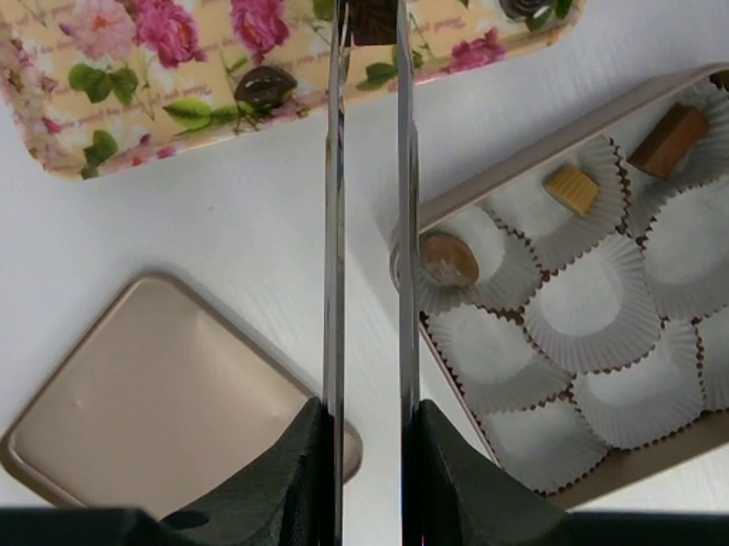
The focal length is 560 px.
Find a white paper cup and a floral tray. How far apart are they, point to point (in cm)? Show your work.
White paper cup: at (633, 405), depth ≈ 35.0 cm
Floral tray: at (112, 86), depth ≈ 29.3 cm
Offset across the image ≈ 34.8 cm
Depth offset = 35.0 − 29.3 = 5.7 cm
Total distance = √(offset across the image² + depth offset²) = √(34.8² + 5.7²) = 35.3 cm
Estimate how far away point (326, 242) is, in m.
0.322
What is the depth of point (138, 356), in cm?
35.1
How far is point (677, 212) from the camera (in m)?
0.309
